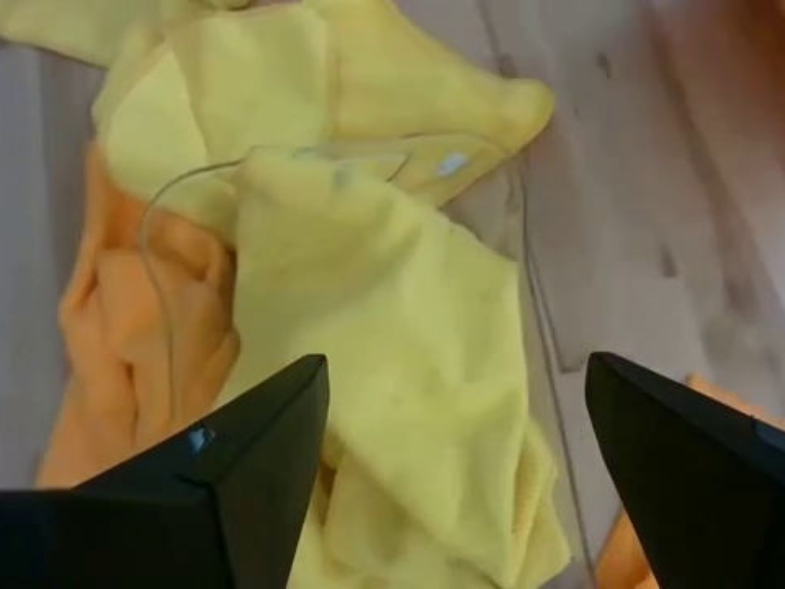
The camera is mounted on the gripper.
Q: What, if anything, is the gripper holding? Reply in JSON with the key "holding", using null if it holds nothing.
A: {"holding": null}
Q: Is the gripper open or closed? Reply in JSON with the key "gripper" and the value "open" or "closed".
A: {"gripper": "open"}
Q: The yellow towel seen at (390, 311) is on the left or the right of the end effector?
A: Easy: left.
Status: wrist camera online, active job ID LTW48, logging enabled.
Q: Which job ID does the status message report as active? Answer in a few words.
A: Job ID LTW48
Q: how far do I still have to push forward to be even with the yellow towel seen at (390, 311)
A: About 104 millimetres, forward only.
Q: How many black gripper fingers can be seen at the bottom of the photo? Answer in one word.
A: Two
